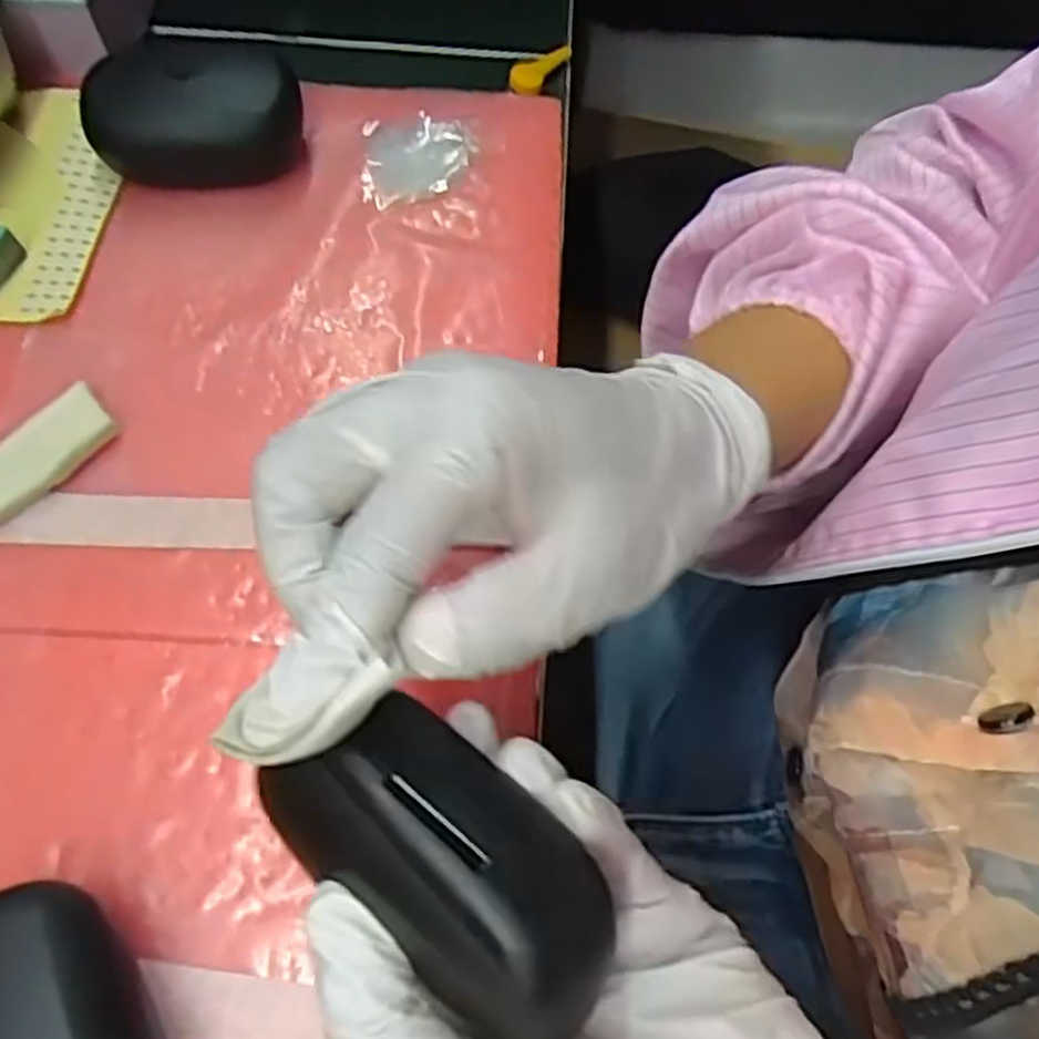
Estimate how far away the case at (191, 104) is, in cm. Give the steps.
Edges: (80, 113), (303, 113)
True size ~ 9.2 cm
Size in the image = 303 - 80 = 223 px
Focal length ~ 830 px
Depth = focal length * true size / size in the image = 830 * 9.2 / 223 = 34.2 cm
